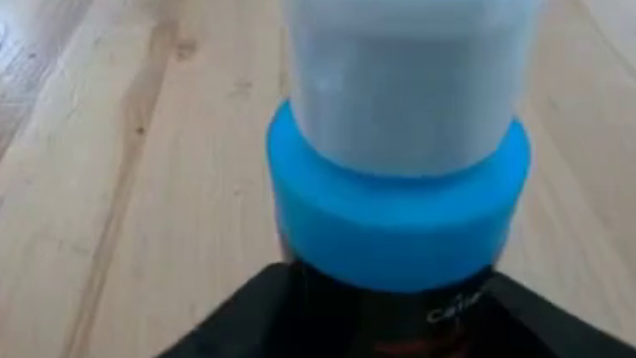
1. How far are the gripper fingertips from the blue paint bottle near x=401, y=134?
[A] 11 cm
[B] 21 cm
[C] 5 cm
[D] 41 cm
C
